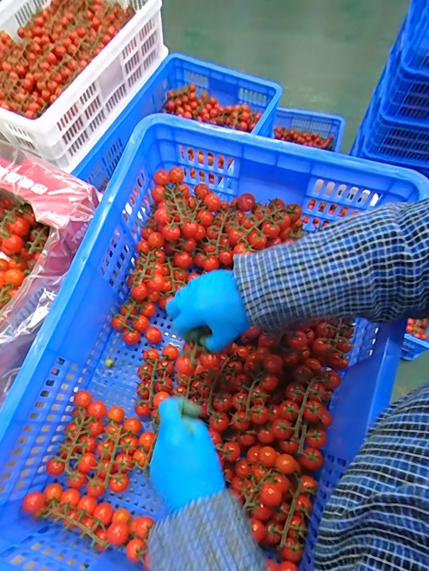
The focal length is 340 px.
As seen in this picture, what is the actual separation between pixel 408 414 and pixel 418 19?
4.703 ft

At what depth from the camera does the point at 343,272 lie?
13.40 inches

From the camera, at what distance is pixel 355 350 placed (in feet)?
1.56

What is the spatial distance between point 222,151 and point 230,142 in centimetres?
2.1

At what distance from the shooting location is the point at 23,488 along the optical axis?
0.42m

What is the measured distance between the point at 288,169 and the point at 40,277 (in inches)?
14.70

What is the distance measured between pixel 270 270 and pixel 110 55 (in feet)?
3.30

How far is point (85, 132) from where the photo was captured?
1.05 m

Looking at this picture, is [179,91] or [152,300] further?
[179,91]

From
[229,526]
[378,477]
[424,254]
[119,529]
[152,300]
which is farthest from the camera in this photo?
[152,300]

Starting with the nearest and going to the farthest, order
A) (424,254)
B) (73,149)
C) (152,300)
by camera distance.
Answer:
(424,254)
(152,300)
(73,149)

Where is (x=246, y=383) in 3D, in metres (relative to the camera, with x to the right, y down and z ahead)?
(0.043, 0.134, 0.449)

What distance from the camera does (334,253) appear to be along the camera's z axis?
0.35 metres

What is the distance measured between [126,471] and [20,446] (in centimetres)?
15.0

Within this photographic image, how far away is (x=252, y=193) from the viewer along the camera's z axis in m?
0.58

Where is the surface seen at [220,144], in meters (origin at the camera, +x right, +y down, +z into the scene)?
(0.008, -0.194, 0.520)

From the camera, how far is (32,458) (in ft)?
1.39

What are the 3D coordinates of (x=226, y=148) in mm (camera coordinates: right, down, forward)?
(16, -189, 522)

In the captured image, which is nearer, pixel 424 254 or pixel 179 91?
pixel 424 254

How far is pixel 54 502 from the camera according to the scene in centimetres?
43.2

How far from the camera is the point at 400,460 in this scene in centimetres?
23.1

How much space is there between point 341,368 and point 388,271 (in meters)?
0.20
